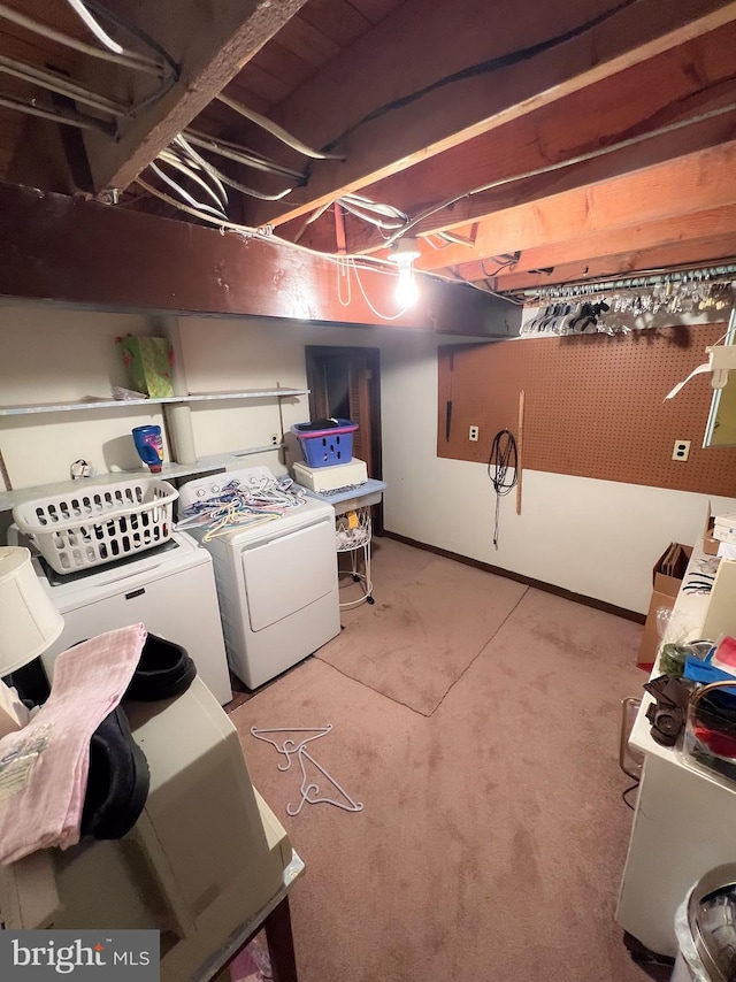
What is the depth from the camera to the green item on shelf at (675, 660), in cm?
126.8
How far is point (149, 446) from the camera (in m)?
2.273
